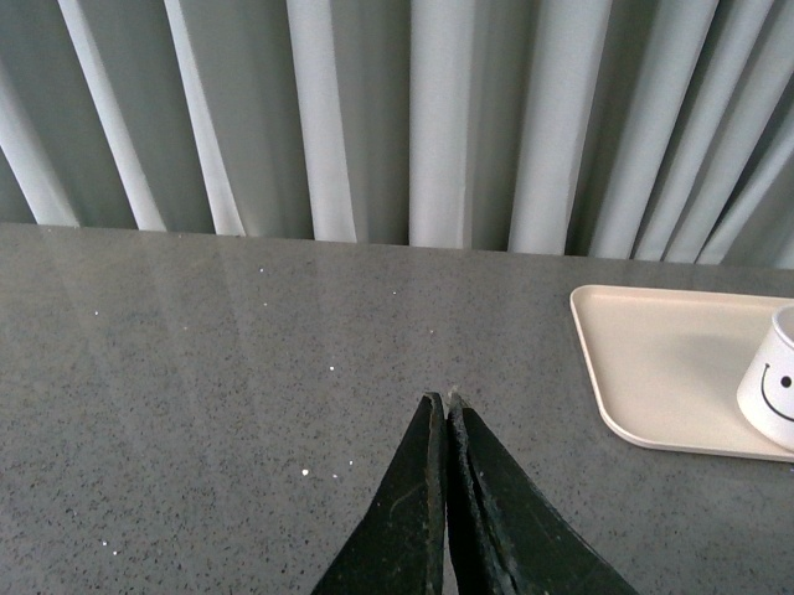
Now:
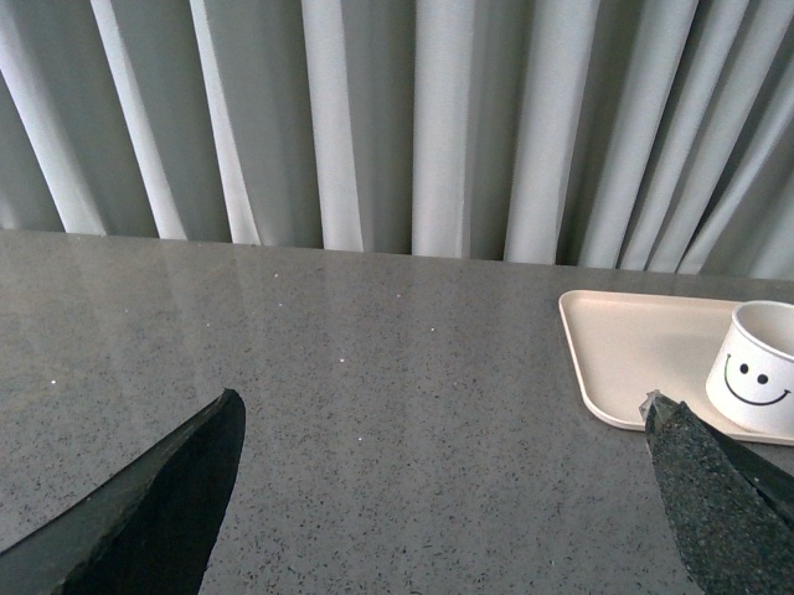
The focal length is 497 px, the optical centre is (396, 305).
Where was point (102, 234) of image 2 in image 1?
[75, 226]
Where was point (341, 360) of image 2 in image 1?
[331, 368]
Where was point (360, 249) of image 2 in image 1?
[353, 240]
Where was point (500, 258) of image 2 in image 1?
[505, 248]
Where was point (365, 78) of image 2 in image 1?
[355, 52]
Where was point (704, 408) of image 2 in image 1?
[735, 423]
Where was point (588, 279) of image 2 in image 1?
[601, 271]
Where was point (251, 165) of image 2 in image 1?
[232, 150]
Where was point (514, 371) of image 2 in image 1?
[522, 379]
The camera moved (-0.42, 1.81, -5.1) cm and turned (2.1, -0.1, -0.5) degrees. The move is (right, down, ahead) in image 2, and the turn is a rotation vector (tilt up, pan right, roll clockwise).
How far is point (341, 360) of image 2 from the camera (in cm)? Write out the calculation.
In image 1: (331, 368)
Lens distortion: small
With the camera's turn undone = (331, 368) rotated by (-2.1, 0.1, 0.5) degrees = (331, 386)
Shift in y = 386 - 360 = 26 px
Pixels from centre = 386 - 305 = 81 px
Depth = (focal length · move down - pixels from centre · move ahead) / shift = (497 · 1.81 - 81 · (-5.1)) / 26 = (899.57 - (-413.1)) / 26 = 1312.67 / 26 = 50.5 cm
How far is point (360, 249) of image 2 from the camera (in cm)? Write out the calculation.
In image 1: (353, 240)
Lens distortion: small
With the camera's turn undone = (353, 240) rotated by (-2.1, 0.1, 0.5) degrees = (355, 258)
Shift in y = 258 - 249 = 9 px, too small to triangulate
Estimated depth ≈ 72.2 cm
